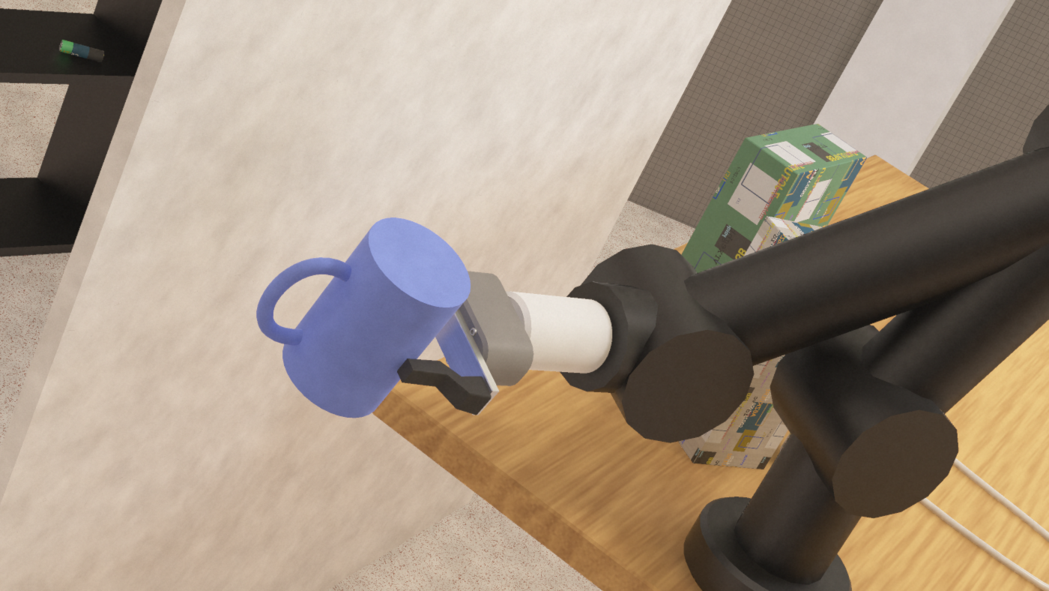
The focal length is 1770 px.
Along the viewing direction, how far away is the surface at (112, 373) (centimeters)? Answer: 158cm.
camera to the mug at (367, 315) distance pls
In centimeters, please. Answer: 102cm.
Seen from the camera, which is farther off, the surface at (200, 484) or the surface at (712, 534)? Answer: The surface at (200, 484).
Which one is deeper in the image, the surface at (739, 448) or the surface at (946, 33)? Answer: The surface at (946, 33).
Tell me the distance from the viewpoint to the surface at (813, 469). In centimeters, please. Answer: 123cm.
Less than 70cm between the lens and the surface at (546, 349)? Answer: No.
